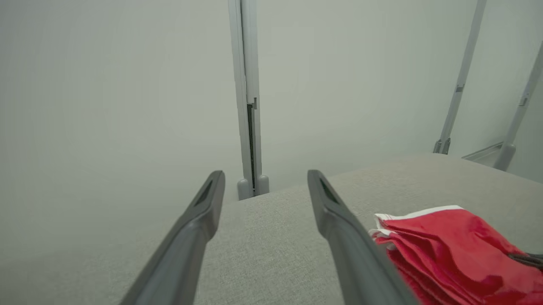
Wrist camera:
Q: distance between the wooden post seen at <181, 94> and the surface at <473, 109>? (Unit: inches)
Wooden post not found.
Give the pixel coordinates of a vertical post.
<248, 97>
